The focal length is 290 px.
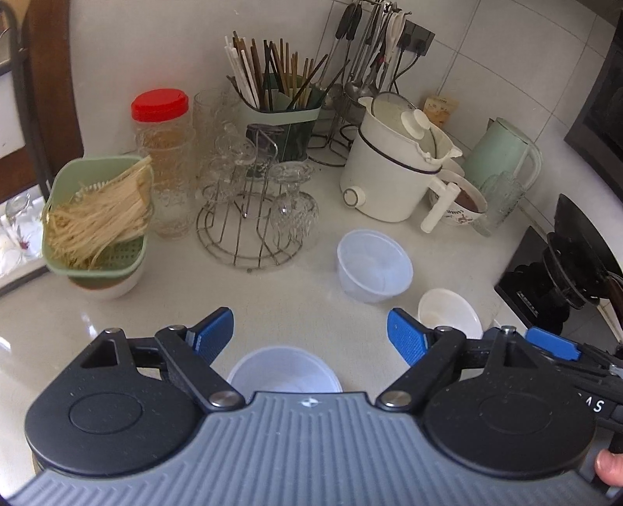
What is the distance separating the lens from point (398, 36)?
17.77 inches

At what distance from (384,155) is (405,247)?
0.175m

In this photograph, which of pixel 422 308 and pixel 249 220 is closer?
pixel 422 308

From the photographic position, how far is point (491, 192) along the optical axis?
601mm

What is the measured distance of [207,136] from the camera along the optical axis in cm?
39.8

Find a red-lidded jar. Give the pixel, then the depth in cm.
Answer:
[164, 156], 34.9 cm

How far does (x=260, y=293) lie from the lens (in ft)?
1.260

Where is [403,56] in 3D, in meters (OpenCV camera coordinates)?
(0.261, -0.536, 0.672)

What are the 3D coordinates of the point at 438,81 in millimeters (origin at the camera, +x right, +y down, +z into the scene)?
(463, -595, 866)

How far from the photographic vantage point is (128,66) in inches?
12.51

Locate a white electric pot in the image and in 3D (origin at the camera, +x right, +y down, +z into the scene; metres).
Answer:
(393, 167), at (0.137, -0.128, 0.460)

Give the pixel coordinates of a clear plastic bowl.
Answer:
(284, 370)

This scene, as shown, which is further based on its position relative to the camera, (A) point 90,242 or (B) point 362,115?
(B) point 362,115

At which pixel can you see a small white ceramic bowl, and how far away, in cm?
[448,313], 41.7 cm

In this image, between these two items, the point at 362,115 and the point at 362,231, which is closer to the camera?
the point at 362,231

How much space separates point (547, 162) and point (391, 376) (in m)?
0.901

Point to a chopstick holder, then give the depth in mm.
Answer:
[280,105], 468 mm

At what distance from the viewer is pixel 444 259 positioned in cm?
53.1

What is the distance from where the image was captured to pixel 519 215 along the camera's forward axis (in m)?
0.803

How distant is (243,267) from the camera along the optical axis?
1.316ft

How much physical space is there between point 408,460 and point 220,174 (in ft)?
1.316

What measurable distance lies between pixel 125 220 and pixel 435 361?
28.1 cm

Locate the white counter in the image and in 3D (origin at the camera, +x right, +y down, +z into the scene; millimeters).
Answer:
[273, 296], at (-51, 69, 386)
